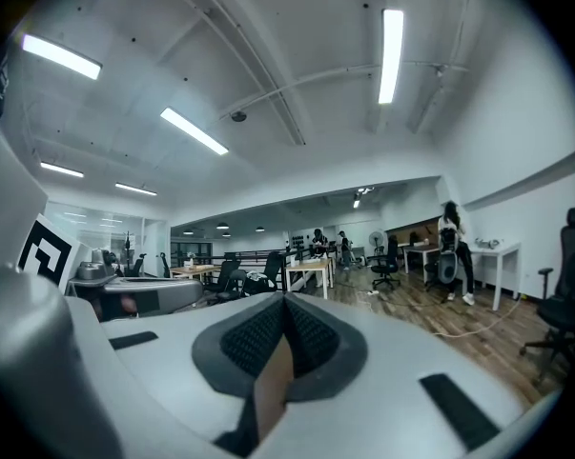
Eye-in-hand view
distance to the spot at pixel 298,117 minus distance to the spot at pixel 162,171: -3.8 ft
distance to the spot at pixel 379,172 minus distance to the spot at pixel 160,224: -7.4 ft
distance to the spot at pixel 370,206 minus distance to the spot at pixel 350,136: 8.2 ft
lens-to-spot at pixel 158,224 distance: 14.7 ft
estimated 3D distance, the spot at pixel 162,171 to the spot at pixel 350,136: 16.9 ft
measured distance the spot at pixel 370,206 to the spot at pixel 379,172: 10.1 ft
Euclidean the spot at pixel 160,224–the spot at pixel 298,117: 19.3 ft
